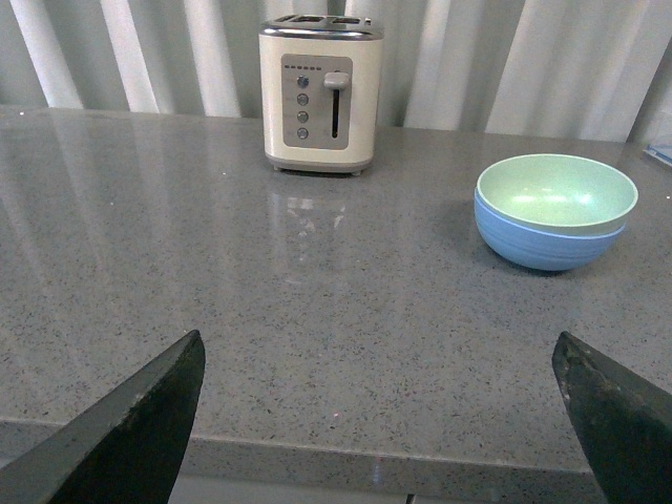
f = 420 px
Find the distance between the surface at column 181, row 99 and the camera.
841 mm
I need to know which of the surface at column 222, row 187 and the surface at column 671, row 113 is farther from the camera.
the surface at column 671, row 113
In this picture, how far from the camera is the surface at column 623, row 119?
764 mm
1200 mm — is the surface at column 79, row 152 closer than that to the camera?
yes
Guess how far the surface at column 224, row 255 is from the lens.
406 mm
